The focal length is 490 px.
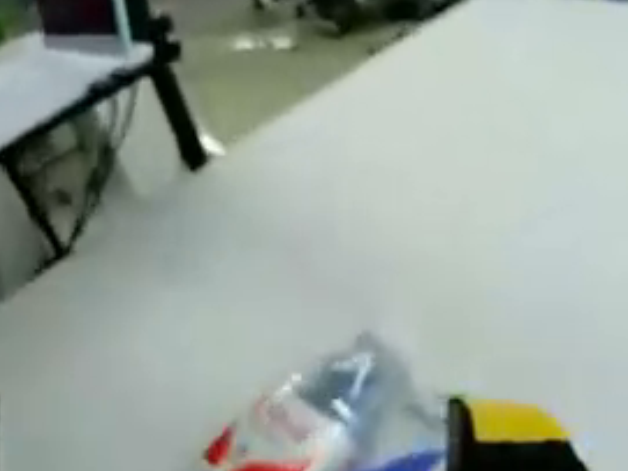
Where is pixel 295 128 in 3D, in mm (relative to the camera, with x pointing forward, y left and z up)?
(557, 20, 122)

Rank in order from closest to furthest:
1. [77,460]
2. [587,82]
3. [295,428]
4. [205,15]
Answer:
1. [295,428]
2. [77,460]
3. [587,82]
4. [205,15]

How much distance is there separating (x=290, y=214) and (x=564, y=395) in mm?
269

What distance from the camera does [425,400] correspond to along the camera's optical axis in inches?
9.65

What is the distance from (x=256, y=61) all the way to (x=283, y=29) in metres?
0.55

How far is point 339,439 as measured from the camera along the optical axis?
194 millimetres

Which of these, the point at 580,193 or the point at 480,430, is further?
the point at 580,193

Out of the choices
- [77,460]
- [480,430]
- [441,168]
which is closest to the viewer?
[480,430]

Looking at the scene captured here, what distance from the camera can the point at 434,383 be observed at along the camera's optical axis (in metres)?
0.27

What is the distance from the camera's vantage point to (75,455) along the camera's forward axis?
26.2 centimetres

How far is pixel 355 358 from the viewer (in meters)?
0.28

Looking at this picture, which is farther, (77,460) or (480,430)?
(77,460)

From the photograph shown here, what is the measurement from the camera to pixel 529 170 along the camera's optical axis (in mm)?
396

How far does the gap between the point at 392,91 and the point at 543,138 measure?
213mm

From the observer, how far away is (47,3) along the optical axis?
0.57 m

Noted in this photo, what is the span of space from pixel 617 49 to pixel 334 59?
8.402 ft

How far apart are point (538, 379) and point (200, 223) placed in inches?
12.47

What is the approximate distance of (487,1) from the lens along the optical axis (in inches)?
31.66

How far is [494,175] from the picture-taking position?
0.40 meters

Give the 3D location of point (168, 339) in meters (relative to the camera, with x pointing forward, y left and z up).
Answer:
(0.333, 0.101, -0.075)

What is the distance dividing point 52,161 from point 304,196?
6.853 ft

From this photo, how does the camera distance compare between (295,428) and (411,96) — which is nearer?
(295,428)

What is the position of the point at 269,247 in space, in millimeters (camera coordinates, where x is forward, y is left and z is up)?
(396, 35, -9)
